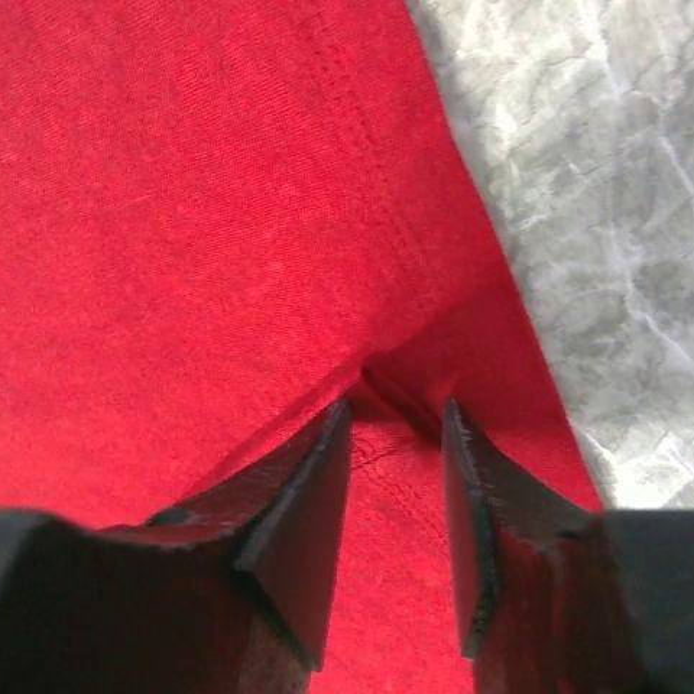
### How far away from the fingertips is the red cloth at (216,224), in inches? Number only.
2.6

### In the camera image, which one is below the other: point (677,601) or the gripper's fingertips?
point (677,601)

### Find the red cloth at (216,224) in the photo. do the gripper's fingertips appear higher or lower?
lower

